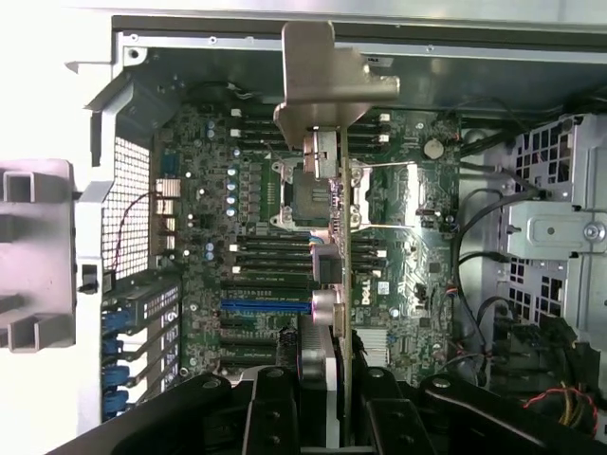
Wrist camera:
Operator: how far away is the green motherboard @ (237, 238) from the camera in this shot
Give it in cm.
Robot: 38 cm
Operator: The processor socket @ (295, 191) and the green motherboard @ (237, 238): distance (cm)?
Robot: 8 cm
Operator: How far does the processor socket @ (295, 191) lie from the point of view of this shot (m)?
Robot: 0.38 m
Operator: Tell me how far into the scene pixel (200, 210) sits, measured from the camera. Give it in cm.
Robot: 39 cm
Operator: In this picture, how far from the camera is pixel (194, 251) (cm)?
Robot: 39 cm
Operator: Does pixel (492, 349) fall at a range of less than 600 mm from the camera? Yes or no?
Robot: yes
